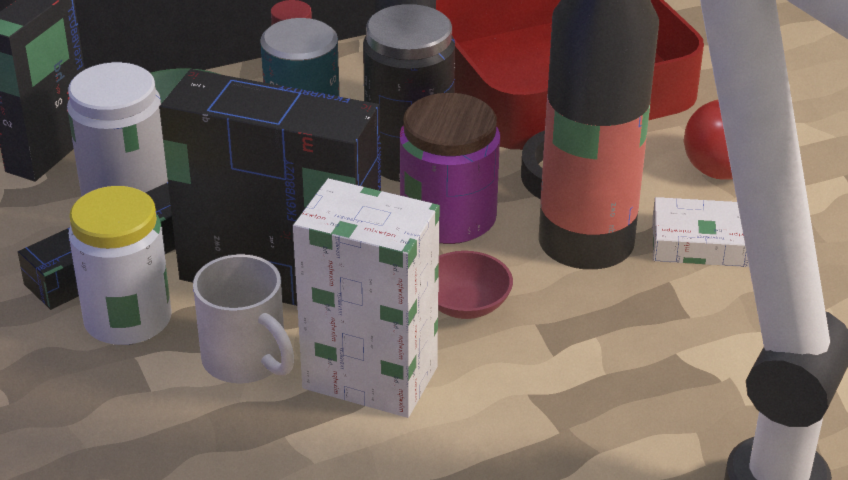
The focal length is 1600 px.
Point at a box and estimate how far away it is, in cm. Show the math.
Pixel: (367, 295)
Edges: (297, 297), (437, 299)
Size in pixels = sqrt((437 - 297)^2 + (299 - 297)^2) = 140 px
True size ≈ 11.1 cm
Distance from the camera = focal length * true size / size in pixels = 1600 * 11.1 / 140 = 126.9 cm
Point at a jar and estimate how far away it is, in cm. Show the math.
Pixel: (119, 265)
Edges: (108, 187), (131, 344)
Size in pixels = sqrt((131 - 108)^2 + (344 - 187)^2) = 159 px
True size ≈ 13.3 cm
Distance from the camera = focal length * true size / size in pixels = 1600 * 13.3 / 159 = 133.8 cm
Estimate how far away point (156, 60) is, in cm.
197.7
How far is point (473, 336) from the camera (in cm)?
136.0
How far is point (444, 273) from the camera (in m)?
1.405
